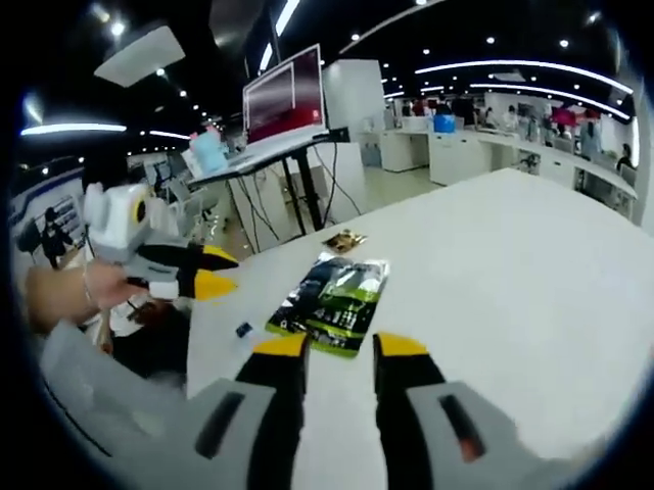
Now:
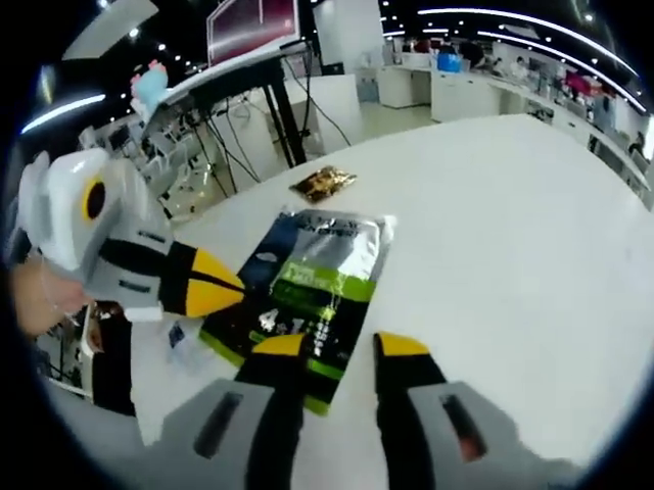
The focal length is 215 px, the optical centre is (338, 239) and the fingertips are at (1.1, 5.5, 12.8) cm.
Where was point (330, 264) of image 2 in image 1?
[354, 286]
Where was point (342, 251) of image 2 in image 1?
[361, 280]
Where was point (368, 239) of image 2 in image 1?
[376, 273]
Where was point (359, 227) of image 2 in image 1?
[370, 266]
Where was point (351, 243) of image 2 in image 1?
[365, 275]
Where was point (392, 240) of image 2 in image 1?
[390, 273]
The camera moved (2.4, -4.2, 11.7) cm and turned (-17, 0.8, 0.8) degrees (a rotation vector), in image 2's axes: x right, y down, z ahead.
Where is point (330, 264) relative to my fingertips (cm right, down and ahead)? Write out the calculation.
Same point in image 1: (354, 286)
Lens distortion: small
Corrected for the turn = (354, 286) rotated by (17, -0.8, -0.8) degrees = (351, 221)
Disparity in y = 221 − 264 = -43 px
Pixels from centre = 221 − 239 = -18 px
Depth = (focal length × move down − pixels from centre × move ahead) / disparity = (215 × (-4.2) − (-18) × 11.7) / (-43) = (-903 − (-210.6)) / (-43) = -692.4 / (-43) = 16.1 cm
Right of the camera = (x − centre x) × depth / focal length = (330 − 338) × 16.1 / 215 = -0.6 cm
Down from the camera = (y − centre y) × depth / focal length = (264 − 239) × 16.1 / 215 = 1.9 cm
From the fingertips = (right, down, depth) − fingertips = (-0.6, 1.9, 16.1) − (1.1, 5.5, 12.8) = (-1.7, -3.6, 3.3) cm
If I closed now, would that point be between the fingertips? no
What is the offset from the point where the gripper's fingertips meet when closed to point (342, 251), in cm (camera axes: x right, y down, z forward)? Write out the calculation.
Same point in image 1: (361, 280)
Lens distortion: small
Corrected for the turn = (361, 280) rotated by (17, -0.8, -0.8) degrees = (358, 215)
Disparity in y = 215 − 251 = -36 px
Pixels from centre = 215 − 239 = -24 px
Depth = (focal length × move down − pixels from centre × move ahead) / disparity = (215 × (-4.2) − (-24) × 11.7) / (-36) = (-903 − (-280.8)) / (-36) = -622.2 / (-36) = 17.3 cm
Right of the camera = (x − centre x) × depth / focal length = (342 − 338) × 17.3 / 215 = 0.3 cm
Down from the camera = (y − centre y) × depth / focal length = (251 − 239) × 17.3 / 215 = 1.0 cm
From the fingertips = (right, down, depth) − fingertips = (0.3, 1.0, 17.3) − (1.1, 5.5, 12.8) = (-0.8, -4.5, 4.5) cm
If I closed now, would that point be between the fingertips? no
